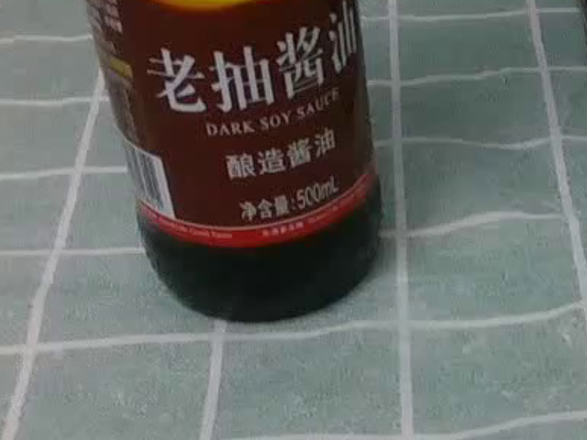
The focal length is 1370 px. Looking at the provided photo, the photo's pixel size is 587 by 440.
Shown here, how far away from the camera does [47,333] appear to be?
0.355 m

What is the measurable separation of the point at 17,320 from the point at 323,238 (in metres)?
0.083

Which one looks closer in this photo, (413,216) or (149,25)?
(149,25)

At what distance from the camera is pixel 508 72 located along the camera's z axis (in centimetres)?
43.1

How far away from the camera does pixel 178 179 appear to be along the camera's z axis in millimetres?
325

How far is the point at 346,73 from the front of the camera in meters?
0.326

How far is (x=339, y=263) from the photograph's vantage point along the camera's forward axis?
347 mm

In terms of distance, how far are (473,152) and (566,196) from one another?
0.034m

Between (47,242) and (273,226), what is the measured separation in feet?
0.271

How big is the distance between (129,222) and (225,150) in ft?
0.262

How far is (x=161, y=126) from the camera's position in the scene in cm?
31.6

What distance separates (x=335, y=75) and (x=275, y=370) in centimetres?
7.3

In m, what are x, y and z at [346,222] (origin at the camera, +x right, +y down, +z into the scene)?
(0.013, 0.001, 0.343)

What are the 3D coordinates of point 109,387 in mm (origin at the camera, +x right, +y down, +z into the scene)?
(-44, 41, 336)

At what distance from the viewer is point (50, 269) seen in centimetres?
37.7

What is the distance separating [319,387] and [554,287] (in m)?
0.068

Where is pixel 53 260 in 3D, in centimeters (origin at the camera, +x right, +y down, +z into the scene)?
(-6.4, 1.1, 37.9)

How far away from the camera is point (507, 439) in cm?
30.8

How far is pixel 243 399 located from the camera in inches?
12.91
